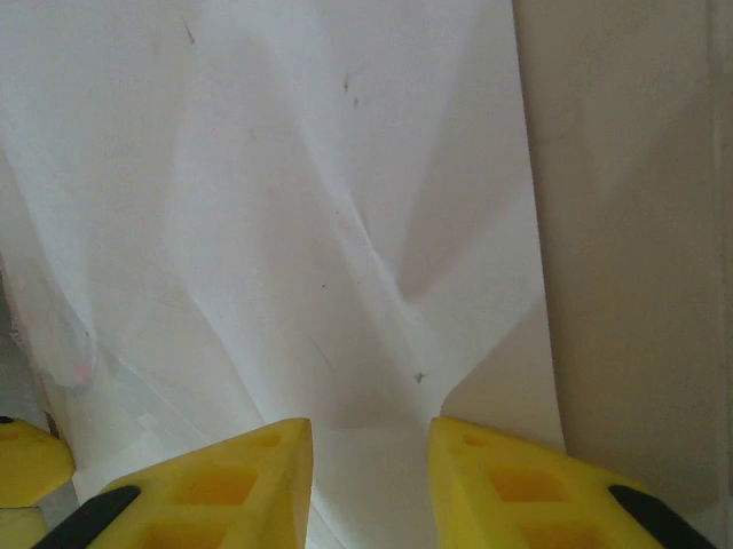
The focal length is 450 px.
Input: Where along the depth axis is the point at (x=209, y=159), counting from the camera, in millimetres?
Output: About 108 millimetres.
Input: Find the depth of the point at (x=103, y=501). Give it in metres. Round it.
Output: 0.06 metres from the camera.
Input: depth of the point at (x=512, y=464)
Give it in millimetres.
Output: About 70 millimetres.
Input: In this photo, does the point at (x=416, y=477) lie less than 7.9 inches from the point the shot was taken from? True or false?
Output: True.
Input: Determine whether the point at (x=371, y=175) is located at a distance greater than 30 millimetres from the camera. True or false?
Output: True.
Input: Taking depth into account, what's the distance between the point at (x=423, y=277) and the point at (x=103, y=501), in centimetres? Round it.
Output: It's about 6 centimetres.
